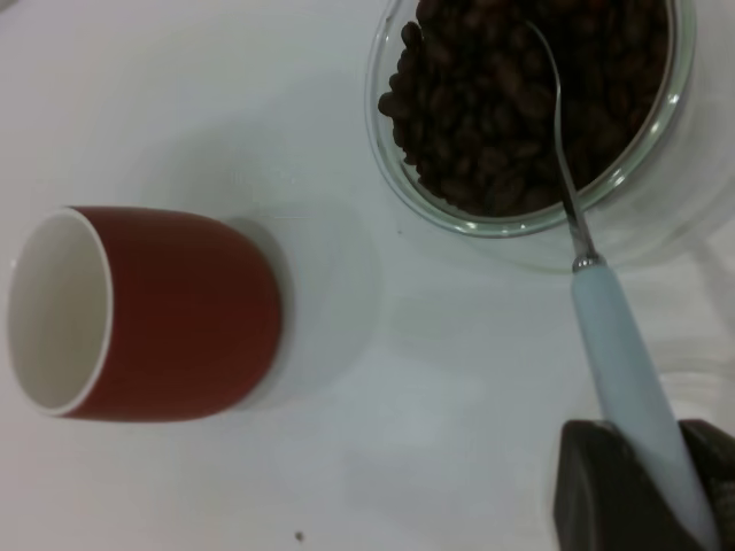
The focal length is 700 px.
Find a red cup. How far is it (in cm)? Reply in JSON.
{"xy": [144, 310], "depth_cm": 25.4}
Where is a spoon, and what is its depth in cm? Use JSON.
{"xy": [632, 396], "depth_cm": 11.9}
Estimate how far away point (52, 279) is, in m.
0.292
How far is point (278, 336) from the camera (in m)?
0.316
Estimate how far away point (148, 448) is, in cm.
36.7
